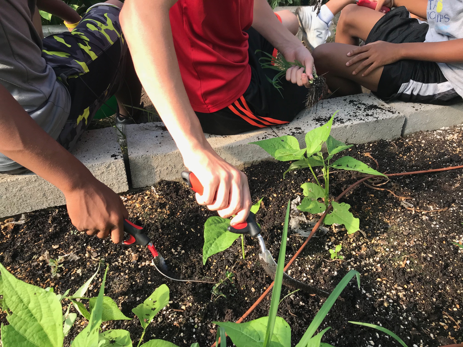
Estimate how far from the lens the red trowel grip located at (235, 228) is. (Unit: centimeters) 51.8 centimeters, roughly.
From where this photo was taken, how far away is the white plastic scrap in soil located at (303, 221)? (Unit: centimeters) Depth: 67.2 centimeters.
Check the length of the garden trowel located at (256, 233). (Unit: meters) It measures roughly 0.270 meters.
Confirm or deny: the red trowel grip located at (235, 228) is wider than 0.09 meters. No
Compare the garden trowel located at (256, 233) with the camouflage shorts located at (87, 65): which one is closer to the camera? the garden trowel
